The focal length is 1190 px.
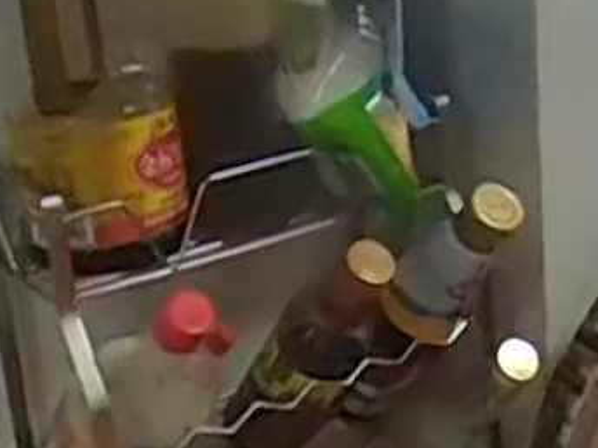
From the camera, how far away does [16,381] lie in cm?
85.6

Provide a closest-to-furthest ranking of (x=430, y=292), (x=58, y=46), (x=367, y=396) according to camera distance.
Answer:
(x=58, y=46)
(x=430, y=292)
(x=367, y=396)

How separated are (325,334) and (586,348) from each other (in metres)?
0.176

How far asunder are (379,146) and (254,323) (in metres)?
0.204

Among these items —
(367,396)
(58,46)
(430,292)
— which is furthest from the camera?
(367,396)

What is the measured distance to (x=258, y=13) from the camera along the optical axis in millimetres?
801

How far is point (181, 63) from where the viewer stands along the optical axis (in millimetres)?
810

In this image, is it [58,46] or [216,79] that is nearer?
[58,46]

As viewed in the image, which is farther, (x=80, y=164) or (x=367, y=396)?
(x=367, y=396)

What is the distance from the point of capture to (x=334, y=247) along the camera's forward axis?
0.858 metres

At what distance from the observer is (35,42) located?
2.390 feet

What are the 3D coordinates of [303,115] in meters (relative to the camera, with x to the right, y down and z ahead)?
(0.003, -0.074, 0.816)

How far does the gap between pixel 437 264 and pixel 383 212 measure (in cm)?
5.2

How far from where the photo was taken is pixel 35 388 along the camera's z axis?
850 mm

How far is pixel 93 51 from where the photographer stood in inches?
28.85

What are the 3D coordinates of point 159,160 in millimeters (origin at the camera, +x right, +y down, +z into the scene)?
(-87, -40, 767)

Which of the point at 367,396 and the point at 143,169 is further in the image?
the point at 367,396

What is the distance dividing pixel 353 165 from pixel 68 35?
0.207m

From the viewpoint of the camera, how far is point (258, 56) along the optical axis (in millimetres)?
812

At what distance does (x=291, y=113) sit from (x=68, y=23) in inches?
6.66

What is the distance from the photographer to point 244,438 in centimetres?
92.7

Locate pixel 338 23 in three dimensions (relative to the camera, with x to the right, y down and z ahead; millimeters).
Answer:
(26, -136, 804)

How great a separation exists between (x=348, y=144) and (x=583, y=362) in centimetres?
21.5
